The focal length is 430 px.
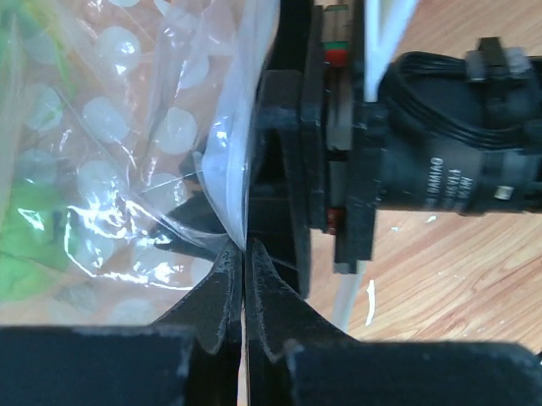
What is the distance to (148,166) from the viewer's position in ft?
0.867

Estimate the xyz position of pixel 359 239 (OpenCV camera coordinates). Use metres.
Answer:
(0.032, 0.013, 0.159)

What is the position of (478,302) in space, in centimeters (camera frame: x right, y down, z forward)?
(14.8, 7.1, 31.1)

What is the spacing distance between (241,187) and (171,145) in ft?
0.495

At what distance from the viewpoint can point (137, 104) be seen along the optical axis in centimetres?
25.6

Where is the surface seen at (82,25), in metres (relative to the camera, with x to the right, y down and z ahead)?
(-0.111, -0.105, 0.242)

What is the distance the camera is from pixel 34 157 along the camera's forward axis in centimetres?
25.2

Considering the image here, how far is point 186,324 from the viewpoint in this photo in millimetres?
77

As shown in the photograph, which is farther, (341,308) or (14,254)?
(341,308)

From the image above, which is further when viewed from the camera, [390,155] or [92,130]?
[92,130]

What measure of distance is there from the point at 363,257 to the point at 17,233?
0.207 metres

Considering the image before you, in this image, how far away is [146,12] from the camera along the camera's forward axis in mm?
247

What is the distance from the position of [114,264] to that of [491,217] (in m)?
0.255

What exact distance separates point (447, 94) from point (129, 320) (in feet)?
0.761

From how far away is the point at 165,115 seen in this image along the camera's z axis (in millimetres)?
261

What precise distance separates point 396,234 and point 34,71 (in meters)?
0.252

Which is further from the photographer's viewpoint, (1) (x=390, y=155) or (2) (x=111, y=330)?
(1) (x=390, y=155)

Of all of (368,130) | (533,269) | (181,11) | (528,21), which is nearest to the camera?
(368,130)

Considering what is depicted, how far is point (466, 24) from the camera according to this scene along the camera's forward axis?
0.272m

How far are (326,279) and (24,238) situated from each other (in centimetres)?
19.5

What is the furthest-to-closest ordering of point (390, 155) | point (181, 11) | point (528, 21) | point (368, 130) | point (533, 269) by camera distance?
point (533, 269), point (528, 21), point (181, 11), point (390, 155), point (368, 130)

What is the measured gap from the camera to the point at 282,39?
156 millimetres

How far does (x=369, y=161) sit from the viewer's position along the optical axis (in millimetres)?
126
